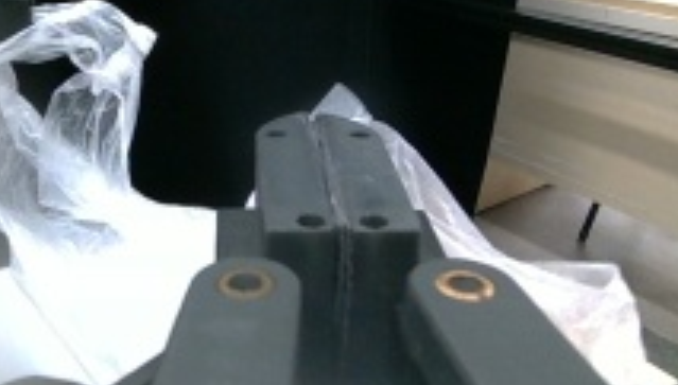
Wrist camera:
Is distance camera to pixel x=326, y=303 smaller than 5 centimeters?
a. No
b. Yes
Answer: a. No
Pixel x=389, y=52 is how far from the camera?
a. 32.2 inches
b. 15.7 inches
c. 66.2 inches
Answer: c. 66.2 inches
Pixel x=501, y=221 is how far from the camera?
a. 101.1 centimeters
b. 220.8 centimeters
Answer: b. 220.8 centimeters
